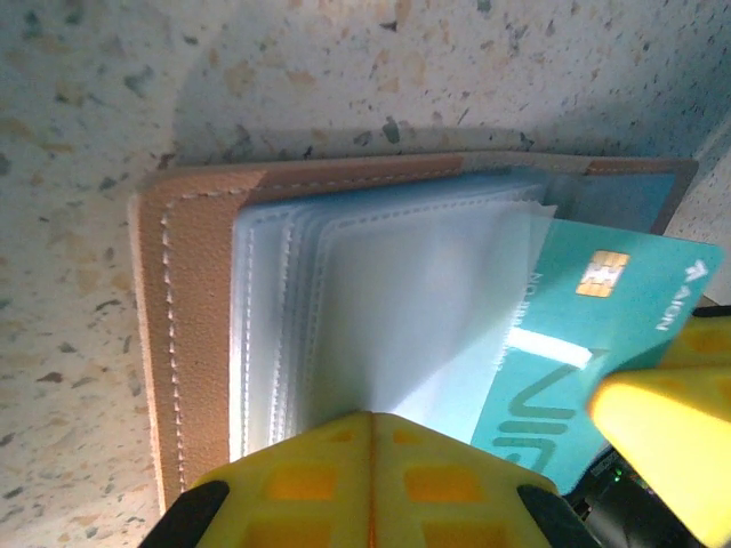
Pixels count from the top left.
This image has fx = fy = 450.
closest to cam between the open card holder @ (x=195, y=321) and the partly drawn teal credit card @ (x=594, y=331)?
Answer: open card holder
